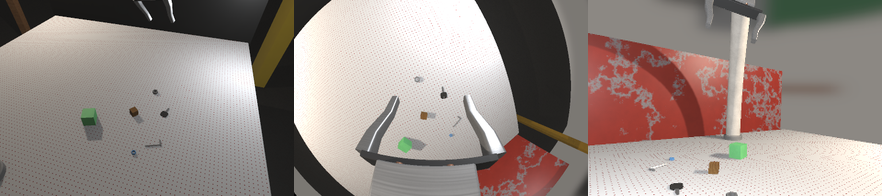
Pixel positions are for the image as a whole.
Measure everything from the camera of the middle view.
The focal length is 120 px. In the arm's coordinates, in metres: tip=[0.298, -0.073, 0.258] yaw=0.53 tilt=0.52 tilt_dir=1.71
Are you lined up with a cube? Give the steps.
Cube: pixel (405, 145)
Spot straight below the gripper: (420, 79)
Gap right in the image ≈ -0.078 m
Gap up in the image ≈ -0.248 m
Image right, in the arm's axes = (cos(yaw), sin(yaw)) = (cos(0.53), sin(0.53)) = (0.863, 0.506)
Image up, in the arm's axes = (-sin(yaw), cos(yaw)) = (-0.506, 0.863)
Move = gap right * image right + gap up * image up = -0.078 * (0.863, 0.506) + (-0.248) * (-0.506, 0.863) = (0.058, -0.253) m
Target = tip + move = (0.298, -0.073) + (0.058, -0.253) = (0.356, -0.326) m
Length of the move = sqrt(0.058^2 + (-0.253)^2) = 0.260 m
Lined up (within 0.02 m)? 0.260 >= 0.02, so no
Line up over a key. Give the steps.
Key: pixel (443, 94)
Spot straight below the gripper: (420, 79)
Gap right in the image ≈ 0.088 m
Gap up in the image ≈ -0.058 m
Image right, in the arm's axes = (cos(yaw), sin(yaw)) = (cos(0.53), sin(0.53)) = (0.863, 0.506)
Image up, in the arm's axes = (-sin(yaw), cos(yaw)) = (-0.506, 0.863)
Move = gap right * image right + gap up * image up = 0.088 * (0.863, 0.506) + (-0.058) * (-0.506, 0.863) = (0.105, -0.006) m
Target = tip + move = (0.298, -0.073) + (0.105, -0.006) = (0.403, -0.079) m
Length of the move = sqrt(0.105^2 + (-0.006)^2) = 0.105 m
Already lined up (within 0.02 m)? 0.105 >= 0.02, so no
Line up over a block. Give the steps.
Block: pixel (423, 115)
Spot straight below the gripper: (420, 79)
Gap right in the image ≈ 0.007 m
Gap up in the image ≈ -0.130 m
Image right, in the arm's axes = (cos(yaw), sin(yaw)) = (cos(0.53), sin(0.53)) = (0.863, 0.506)
Image up, in the arm's axes = (-sin(yaw), cos(yaw)) = (-0.506, 0.863)
Move = gap right * image right + gap up * image up = 0.007 * (0.863, 0.506) + (-0.130) * (-0.506, 0.863) = (0.072, -0.109) m
Target = tip + move = (0.298, -0.073) + (0.072, -0.109) = (0.370, -0.182) m
Length of the move = sqrt(0.072^2 + (-0.109)^2) = 0.131 m
Already lined up (within 0.02 m)? 0.131 >= 0.02, so no
